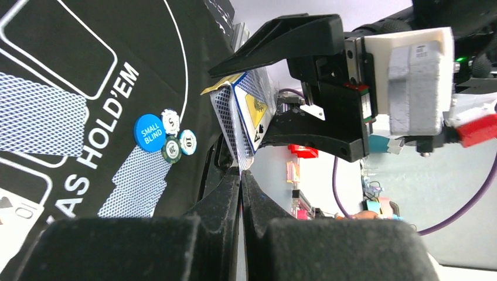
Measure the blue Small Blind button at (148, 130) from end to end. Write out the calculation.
True span ≈ 4.8 cm
Edge pixels: (144, 115), (154, 151)
Span in pixels = √((154 − 144)² + (151 − 115)²) = 37 px
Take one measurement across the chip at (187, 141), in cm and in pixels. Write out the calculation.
True span ≈ 4.0 cm
Edge pixels: (185, 130), (191, 155)
Span in pixels = √((191 − 185)² + (155 − 130)²) = 26 px
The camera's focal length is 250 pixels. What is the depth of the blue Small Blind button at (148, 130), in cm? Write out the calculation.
Depth = focal length × true span ÷ span in pixels = 250 × 4.8 ÷ 37 = 32.4 cm
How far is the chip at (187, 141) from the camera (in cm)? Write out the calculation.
Depth = focal length × true span ÷ span in pixels = 250 × 4.0 ÷ 26 = 38.5 cm
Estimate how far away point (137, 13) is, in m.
0.335
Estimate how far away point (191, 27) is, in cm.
44.3
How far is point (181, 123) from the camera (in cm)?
39.4
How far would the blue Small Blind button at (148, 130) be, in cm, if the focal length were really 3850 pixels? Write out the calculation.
Depth = focal length × true span ÷ span in pixels = 3850 × 4.8 ÷ 37 = 499.5 cm
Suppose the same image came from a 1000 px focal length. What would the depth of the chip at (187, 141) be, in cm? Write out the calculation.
Depth = focal length × true span ÷ span in pixels = 1000 × 4.0 ÷ 26 = 153.8 cm
